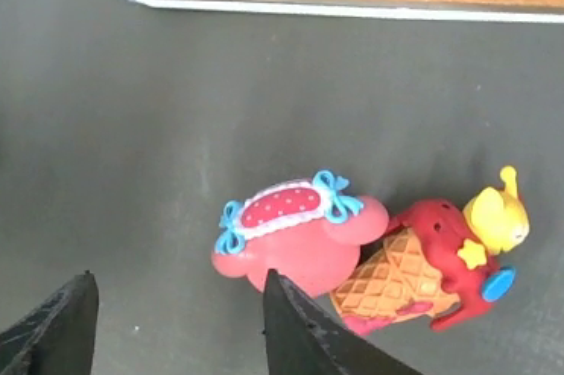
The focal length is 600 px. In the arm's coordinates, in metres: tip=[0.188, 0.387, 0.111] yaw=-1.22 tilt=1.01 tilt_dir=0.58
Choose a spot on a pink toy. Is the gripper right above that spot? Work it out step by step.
Pink toy: at (295, 236)
Spot straight below the gripper: (234, 283)
Error right in the image ≈ 0.022 m
Error up in the image ≈ 0.014 m
Image right, in the arm's axes = (cos(yaw), sin(yaw)) = (cos(-1.22), sin(-1.22)) = (0.344, -0.939)
Image up, in the arm's axes = (-sin(yaw), cos(yaw)) = (0.939, 0.344)
Move = error right × image right + error up × image up = 0.022 × (0.344, -0.939) + 0.014 × (0.939, 0.344) = (0.021, -0.016) m
New position = tip + move = (0.188, 0.387) + (0.021, -0.016) = (0.209, 0.371) m
Distance to move = √(0.021² + (-0.016)²) = 0.026 m
Lined up (within 0.02 m)? 0.026 ≥ 0.02, so no
